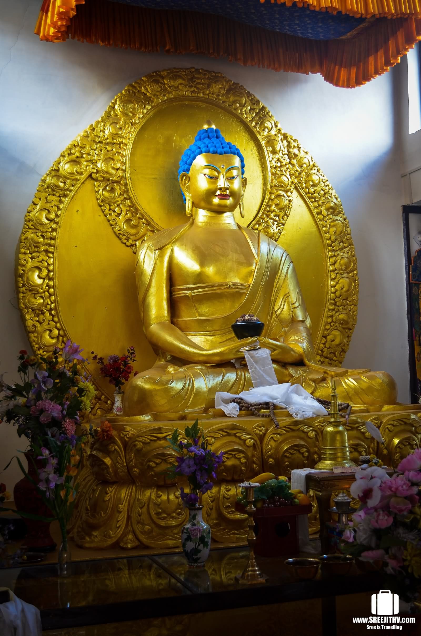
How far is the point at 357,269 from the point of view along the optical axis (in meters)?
6.16

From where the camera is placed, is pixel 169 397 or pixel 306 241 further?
pixel 306 241

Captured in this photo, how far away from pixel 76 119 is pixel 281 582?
3916 mm

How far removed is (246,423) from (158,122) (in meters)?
2.75

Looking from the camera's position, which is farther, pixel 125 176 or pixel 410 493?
pixel 125 176

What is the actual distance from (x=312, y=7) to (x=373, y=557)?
350 centimetres

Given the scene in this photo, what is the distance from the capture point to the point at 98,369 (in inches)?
207

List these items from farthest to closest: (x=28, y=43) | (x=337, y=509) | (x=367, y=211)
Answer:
(x=367, y=211), (x=28, y=43), (x=337, y=509)

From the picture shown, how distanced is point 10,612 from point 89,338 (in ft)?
10.3

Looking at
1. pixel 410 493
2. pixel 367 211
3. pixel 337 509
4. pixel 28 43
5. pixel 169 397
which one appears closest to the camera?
pixel 410 493

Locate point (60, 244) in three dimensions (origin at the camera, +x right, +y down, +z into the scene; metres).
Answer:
(-1.09, -0.54, 5.25)

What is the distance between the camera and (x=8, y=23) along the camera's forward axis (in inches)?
207

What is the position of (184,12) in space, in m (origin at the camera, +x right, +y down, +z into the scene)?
(-0.20, -2.32, 5.50)

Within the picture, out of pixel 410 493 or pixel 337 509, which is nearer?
pixel 410 493

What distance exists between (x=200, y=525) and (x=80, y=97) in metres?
3.63

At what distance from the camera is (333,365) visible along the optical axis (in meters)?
5.88

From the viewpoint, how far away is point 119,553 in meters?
3.74

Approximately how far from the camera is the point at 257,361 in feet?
15.4

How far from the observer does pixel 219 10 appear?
513 cm

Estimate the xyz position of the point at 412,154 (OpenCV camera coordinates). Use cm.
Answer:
(175, -142, 627)

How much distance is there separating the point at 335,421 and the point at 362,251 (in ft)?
9.43

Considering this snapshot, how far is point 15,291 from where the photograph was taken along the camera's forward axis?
16.8 ft

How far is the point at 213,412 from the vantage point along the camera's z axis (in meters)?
4.30
